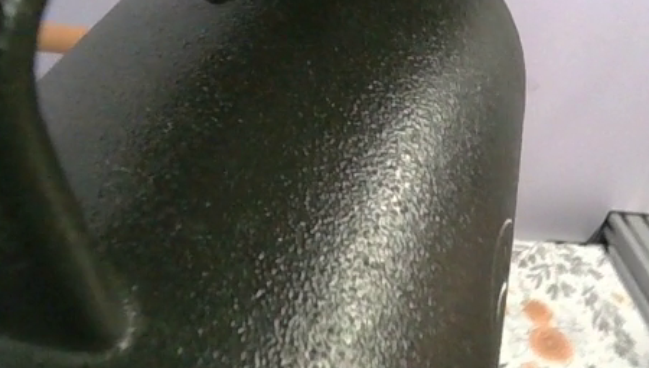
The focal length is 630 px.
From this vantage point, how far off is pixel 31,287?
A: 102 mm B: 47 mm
B: 47 mm

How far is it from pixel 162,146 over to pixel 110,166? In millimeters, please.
5 mm

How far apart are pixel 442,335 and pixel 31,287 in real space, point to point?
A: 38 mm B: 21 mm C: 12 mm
A: 38 mm

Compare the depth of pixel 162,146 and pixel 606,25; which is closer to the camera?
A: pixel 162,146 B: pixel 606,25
A: pixel 162,146

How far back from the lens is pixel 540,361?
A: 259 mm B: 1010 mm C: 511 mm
C: 511 mm

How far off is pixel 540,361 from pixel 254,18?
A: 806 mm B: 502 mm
B: 502 mm

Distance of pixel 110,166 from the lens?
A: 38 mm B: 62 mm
B: 62 mm

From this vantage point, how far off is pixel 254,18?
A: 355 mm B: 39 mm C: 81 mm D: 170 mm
C: 81 mm

